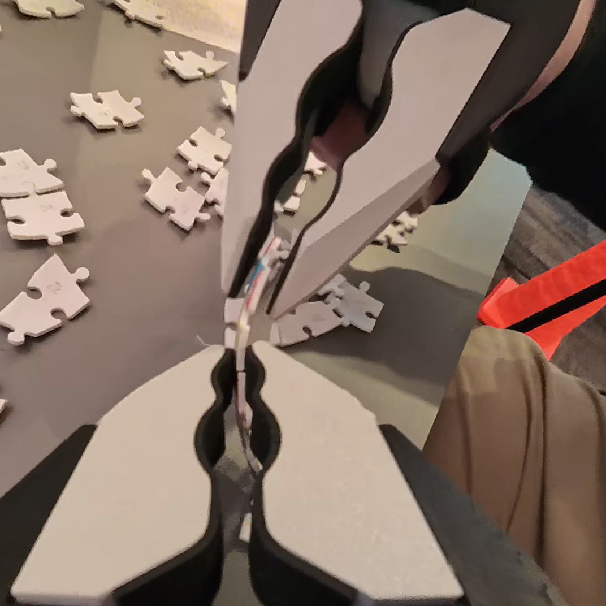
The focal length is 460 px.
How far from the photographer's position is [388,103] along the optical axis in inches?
5.88

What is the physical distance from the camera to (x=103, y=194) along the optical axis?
0.726 feet

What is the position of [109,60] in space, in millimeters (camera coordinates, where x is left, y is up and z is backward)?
(117, 137, -283)

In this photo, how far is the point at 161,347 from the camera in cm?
18.8

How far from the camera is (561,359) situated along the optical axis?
5.617 feet

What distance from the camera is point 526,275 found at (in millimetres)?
1985

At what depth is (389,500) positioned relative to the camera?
75 millimetres

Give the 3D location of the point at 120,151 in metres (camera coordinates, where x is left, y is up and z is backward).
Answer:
(0.098, 0.076, -0.244)

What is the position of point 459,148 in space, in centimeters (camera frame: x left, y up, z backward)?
(-4.1, 4.0, -14.6)

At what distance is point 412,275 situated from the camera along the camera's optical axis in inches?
12.18

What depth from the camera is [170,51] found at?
0.321 metres

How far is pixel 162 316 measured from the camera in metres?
0.198
